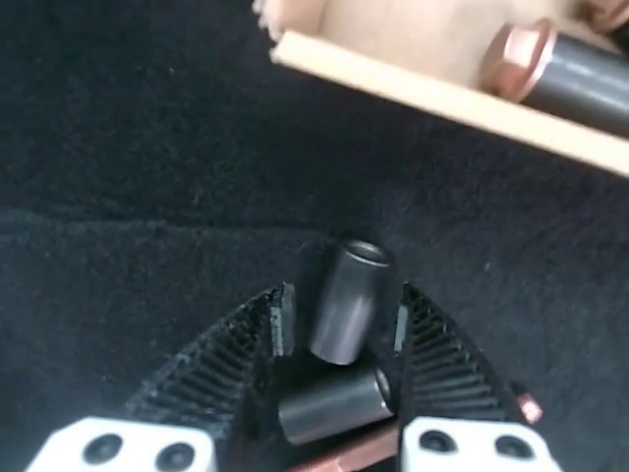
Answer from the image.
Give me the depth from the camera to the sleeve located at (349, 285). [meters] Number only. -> 0.132
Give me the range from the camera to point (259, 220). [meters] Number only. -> 0.152
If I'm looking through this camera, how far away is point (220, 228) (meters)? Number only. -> 0.155
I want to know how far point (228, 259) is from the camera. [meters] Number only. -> 0.158
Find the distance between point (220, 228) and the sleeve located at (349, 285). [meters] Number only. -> 0.051
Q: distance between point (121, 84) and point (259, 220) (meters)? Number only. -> 0.063
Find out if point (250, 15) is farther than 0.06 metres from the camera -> Yep.
